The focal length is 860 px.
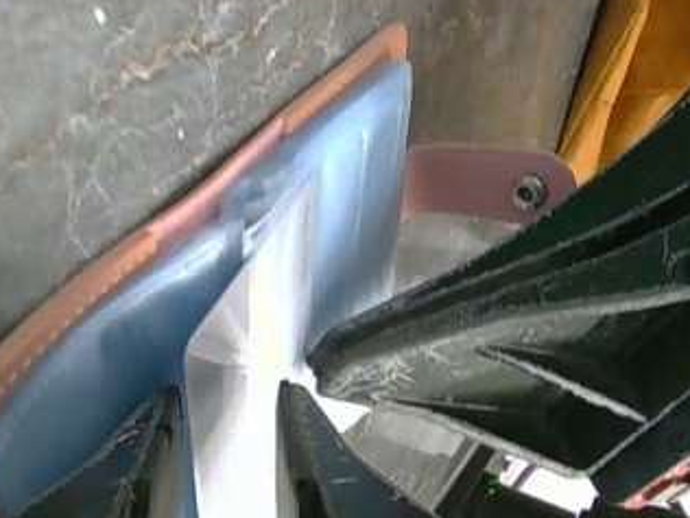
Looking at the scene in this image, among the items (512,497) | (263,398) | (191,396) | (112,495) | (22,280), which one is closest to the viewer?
(112,495)

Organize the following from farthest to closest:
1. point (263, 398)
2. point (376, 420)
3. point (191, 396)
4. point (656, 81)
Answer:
point (656, 81)
point (376, 420)
point (263, 398)
point (191, 396)

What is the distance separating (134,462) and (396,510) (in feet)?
0.11

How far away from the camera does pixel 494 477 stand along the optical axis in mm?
541

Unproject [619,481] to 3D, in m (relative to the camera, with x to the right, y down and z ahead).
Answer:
(0.067, 0.056, 0.220)

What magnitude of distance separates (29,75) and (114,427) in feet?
0.19

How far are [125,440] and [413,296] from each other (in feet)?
0.31

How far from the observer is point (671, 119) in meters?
0.20

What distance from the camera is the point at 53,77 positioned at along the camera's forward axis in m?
0.11

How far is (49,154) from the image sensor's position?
0.11m

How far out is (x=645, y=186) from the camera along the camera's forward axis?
7.84 inches

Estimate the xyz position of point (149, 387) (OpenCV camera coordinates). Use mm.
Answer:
(-33, 22, 140)

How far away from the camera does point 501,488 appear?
529mm

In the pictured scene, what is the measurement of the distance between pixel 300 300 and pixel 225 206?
0.04 m

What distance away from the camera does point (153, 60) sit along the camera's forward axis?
12.5cm

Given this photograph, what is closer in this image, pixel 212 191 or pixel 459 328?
pixel 212 191

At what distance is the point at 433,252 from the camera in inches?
12.03

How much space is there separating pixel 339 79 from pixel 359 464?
0.329ft

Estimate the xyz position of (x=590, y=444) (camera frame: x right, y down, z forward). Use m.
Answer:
(0.061, 0.047, 0.221)

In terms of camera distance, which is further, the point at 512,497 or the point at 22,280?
the point at 512,497

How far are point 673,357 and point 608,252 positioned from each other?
1.37 inches

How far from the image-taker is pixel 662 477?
21.5cm

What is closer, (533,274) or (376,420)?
(533,274)
